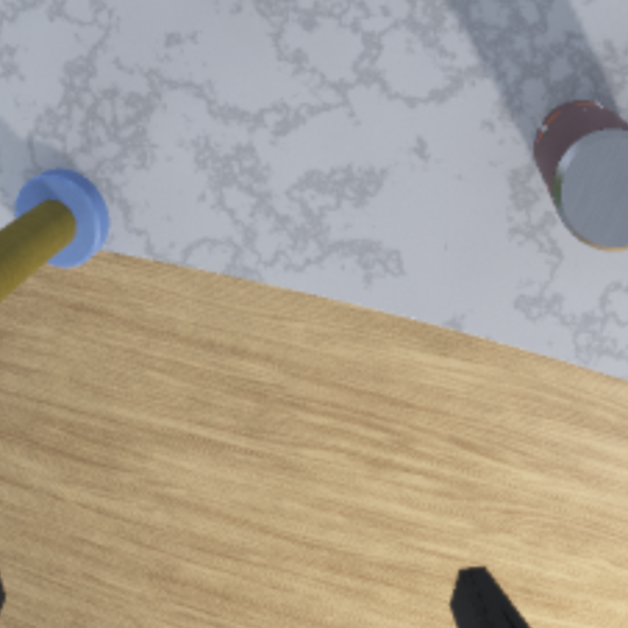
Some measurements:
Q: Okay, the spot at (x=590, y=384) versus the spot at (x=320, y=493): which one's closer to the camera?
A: the spot at (x=590, y=384)
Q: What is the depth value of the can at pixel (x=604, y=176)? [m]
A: 0.338 m
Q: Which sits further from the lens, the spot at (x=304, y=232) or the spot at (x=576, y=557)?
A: the spot at (x=576, y=557)
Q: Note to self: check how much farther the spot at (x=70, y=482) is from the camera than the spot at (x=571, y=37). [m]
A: 1.312 m
